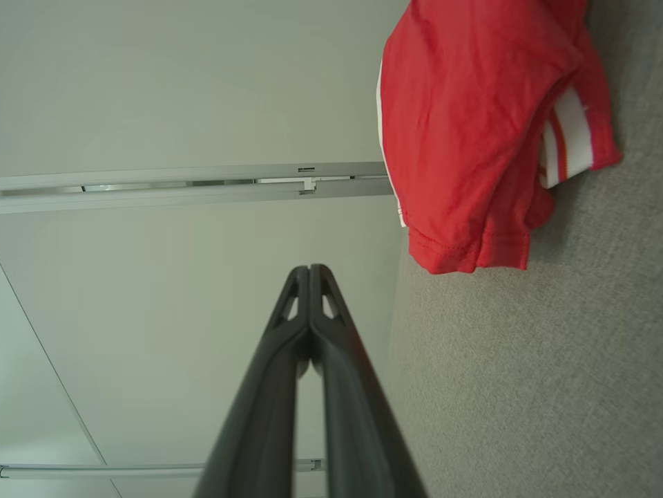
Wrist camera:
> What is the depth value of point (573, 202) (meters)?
Around 0.160 m.
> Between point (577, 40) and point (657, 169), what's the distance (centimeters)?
About 5.6 cm.
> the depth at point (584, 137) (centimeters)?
About 13.6 cm from the camera.
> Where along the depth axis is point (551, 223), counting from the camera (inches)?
Estimated at 6.8 in.
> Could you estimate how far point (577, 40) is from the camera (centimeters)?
Estimated at 13.4 cm.
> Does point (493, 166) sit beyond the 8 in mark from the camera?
No.
